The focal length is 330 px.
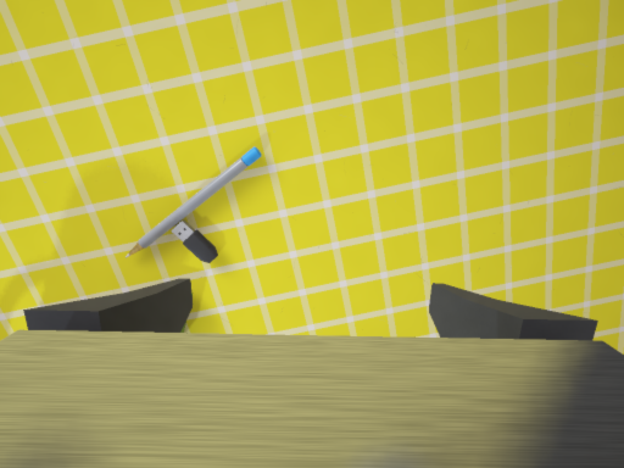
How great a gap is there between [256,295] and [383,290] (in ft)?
0.350

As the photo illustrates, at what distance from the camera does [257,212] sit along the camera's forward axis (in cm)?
25.0

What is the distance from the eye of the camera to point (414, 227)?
260mm

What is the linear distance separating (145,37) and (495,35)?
233 millimetres

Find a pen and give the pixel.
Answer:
(196, 200)

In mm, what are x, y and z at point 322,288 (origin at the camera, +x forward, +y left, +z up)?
(272, -9, -45)

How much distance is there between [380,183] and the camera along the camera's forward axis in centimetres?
24.8

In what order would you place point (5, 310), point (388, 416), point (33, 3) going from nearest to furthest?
point (388, 416) < point (33, 3) < point (5, 310)

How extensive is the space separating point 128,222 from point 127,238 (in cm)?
1.3

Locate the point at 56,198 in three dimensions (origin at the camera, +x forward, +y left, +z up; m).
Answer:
(0.239, 0.188, 0.026)

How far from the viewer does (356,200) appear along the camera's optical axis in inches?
9.87

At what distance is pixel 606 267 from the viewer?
10.98 inches

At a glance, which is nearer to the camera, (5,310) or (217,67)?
(217,67)

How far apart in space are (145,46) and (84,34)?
0.038 metres

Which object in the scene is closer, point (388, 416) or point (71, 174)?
point (388, 416)

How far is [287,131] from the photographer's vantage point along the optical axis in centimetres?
23.3

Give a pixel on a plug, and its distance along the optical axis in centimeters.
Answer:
(195, 241), 24.5 centimeters

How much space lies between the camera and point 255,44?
0.216 meters

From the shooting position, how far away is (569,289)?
0.931 feet
